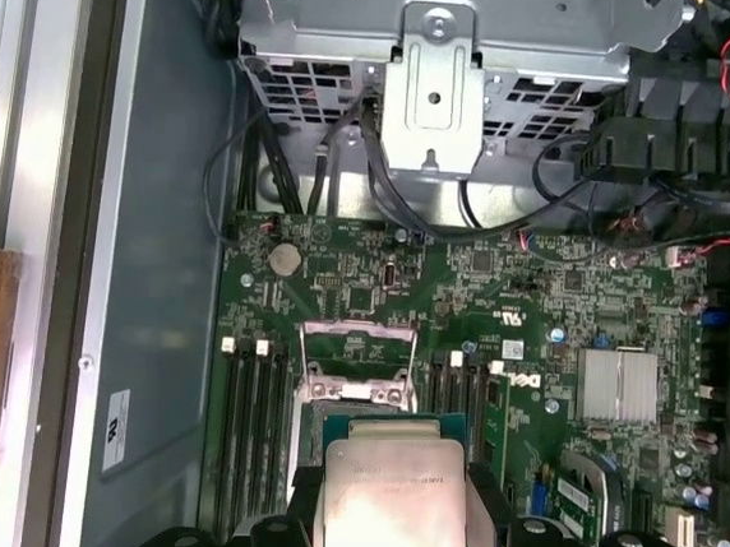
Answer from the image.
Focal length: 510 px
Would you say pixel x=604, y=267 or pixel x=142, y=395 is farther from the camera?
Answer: pixel x=604, y=267
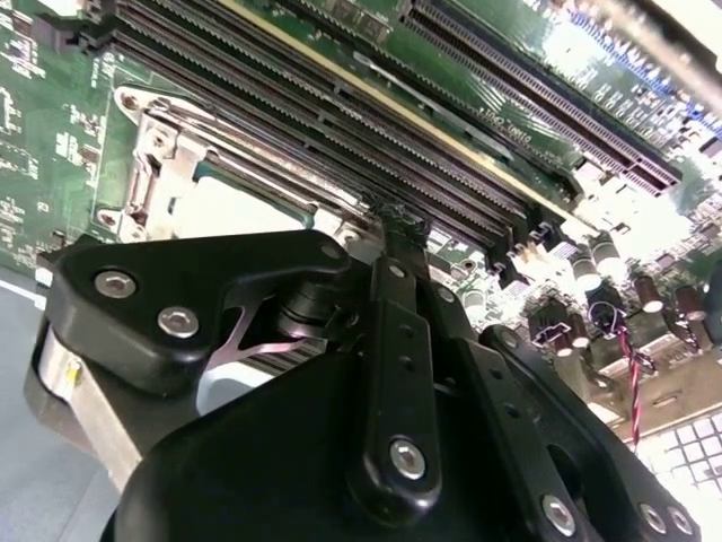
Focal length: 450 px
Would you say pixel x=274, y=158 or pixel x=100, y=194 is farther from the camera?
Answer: pixel x=100, y=194
